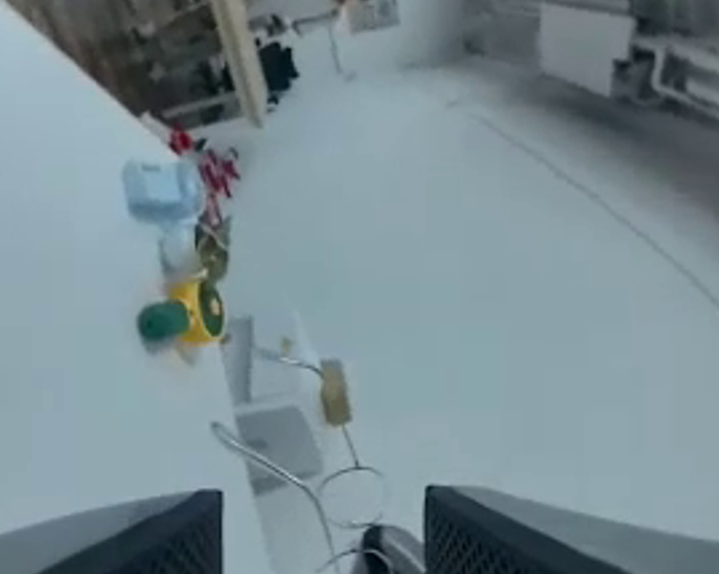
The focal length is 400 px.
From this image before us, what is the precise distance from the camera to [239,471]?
0.557 meters

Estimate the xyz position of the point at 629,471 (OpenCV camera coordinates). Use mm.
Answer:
(685, 463, 876)

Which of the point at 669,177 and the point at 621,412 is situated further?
the point at 669,177

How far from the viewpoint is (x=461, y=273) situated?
1.549 metres

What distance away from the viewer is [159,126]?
142.5 cm

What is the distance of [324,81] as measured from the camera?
15.567ft

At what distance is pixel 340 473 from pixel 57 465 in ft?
2.822

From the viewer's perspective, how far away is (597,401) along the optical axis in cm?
104.2

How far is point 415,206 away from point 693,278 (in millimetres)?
1261

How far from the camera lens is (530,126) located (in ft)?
8.841

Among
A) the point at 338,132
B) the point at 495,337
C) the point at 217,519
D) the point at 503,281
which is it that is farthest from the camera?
the point at 338,132

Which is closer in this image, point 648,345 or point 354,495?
point 354,495

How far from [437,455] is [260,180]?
81.61 inches

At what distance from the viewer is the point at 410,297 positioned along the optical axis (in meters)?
1.482

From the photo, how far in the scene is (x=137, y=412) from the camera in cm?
32.8

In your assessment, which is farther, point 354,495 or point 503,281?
point 503,281

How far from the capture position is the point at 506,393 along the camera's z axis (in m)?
1.116

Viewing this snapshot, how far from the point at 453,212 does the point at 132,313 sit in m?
1.742

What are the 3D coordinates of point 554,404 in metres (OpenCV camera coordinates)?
(0.549, 0.329, 1.062)

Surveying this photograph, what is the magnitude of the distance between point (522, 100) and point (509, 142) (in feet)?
3.454

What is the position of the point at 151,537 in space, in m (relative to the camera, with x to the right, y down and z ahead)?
(-0.044, 0.054, 0.072)

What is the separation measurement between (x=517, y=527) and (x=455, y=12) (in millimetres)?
5775

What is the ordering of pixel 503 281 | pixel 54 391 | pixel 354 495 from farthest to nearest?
pixel 503 281
pixel 354 495
pixel 54 391
